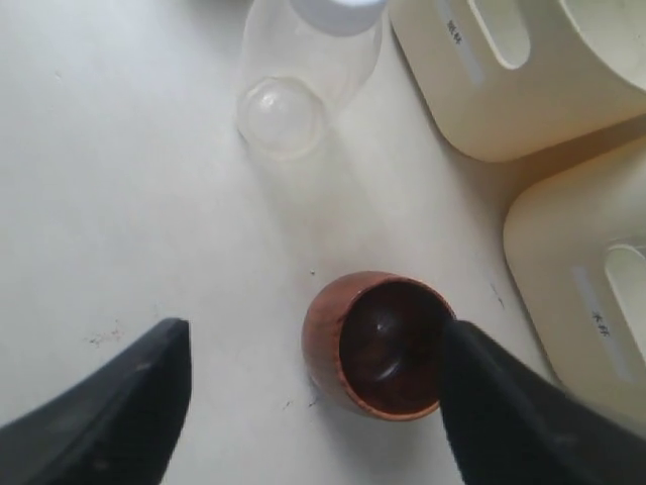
Operator: Give the depth of pixel (x=321, y=283) relative to the camera. In centimetres, please.
Robot: 31.0 cm
Operator: How far is pixel (x=371, y=391) from me, looking through this camera? In centimetres, please.
Robot: 27.4 cm
Operator: Determine whether pixel (x=99, y=114) is positioned farther from the camera than pixel (x=564, y=112).
Robot: Yes
Operator: Work out how far pixel (x=440, y=297) is from the camera's viewpoint. In centimetres, please.
Robot: 24.4 cm
Operator: How far away does pixel (x=316, y=462) sit from the point where this was shot? In centimetres, please.
Robot: 29.2 cm
Operator: the camera and pixel (x=333, y=260) more than 51 cm apart?
Robot: No
